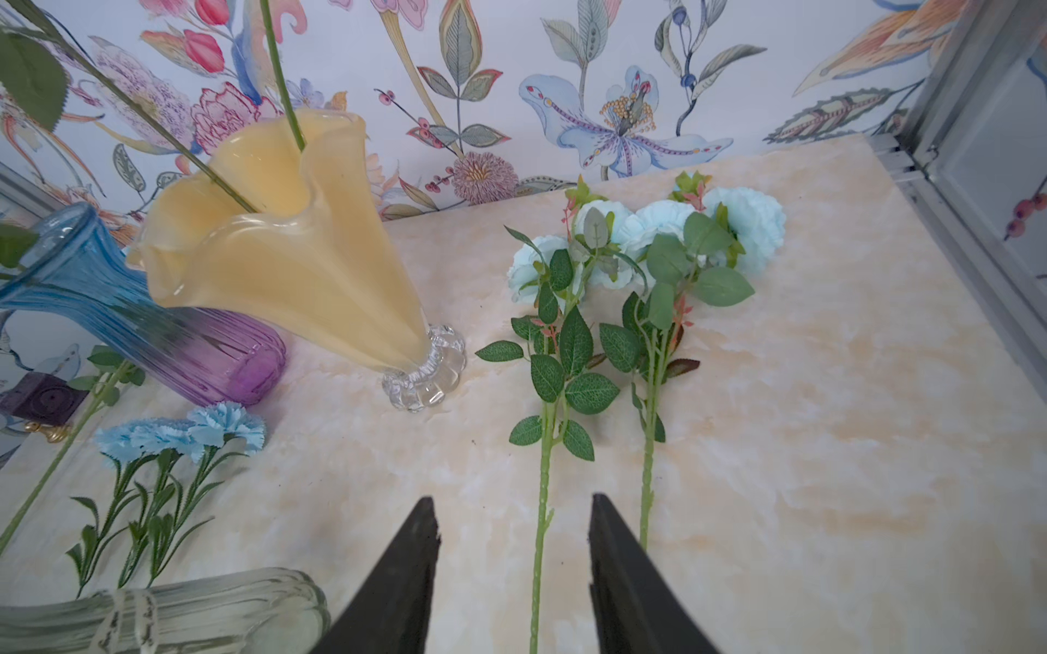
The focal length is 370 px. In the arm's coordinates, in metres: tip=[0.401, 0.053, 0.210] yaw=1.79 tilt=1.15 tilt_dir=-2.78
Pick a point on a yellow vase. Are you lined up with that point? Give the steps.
Yellow vase: at (300, 264)
Going straight down, the gripper lands at: (600, 584)
Error right in the image: about -0.120 m
Error up in the image: about 0.120 m
Image right, in the arm's axes = (cos(yaw), sin(yaw)) = (cos(1.79), sin(1.79)) = (-0.217, 0.976)
Image up, in the arm's axes = (-sin(yaw), cos(yaw)) = (-0.976, -0.217)
Move = error right * image right + error up * image up = -0.120 * (-0.217, 0.976) + 0.120 * (-0.976, -0.217) = (-0.091, -0.143) m
Target = tip + move = (0.401, 0.053) + (-0.091, -0.143) = (0.310, -0.090) m
Length of the move = sqrt((-0.091)^2 + (-0.143)^2) = 0.169 m
Lined up (within 0.02 m)? 0.169 >= 0.02, so no
